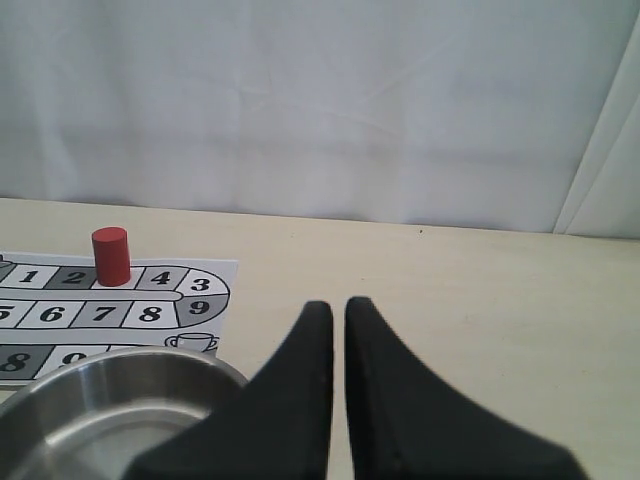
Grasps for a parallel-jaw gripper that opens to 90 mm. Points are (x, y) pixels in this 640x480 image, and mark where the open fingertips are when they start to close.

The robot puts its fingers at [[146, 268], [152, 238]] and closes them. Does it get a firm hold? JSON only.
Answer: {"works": false, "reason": "misses"}

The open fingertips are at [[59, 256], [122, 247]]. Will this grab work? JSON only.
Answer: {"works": false, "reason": "slips"}

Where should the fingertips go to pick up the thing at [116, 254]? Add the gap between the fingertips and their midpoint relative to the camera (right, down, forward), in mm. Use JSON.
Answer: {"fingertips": [[84, 263], [139, 256]], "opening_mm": 55, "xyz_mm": [-223, 44, 536]}

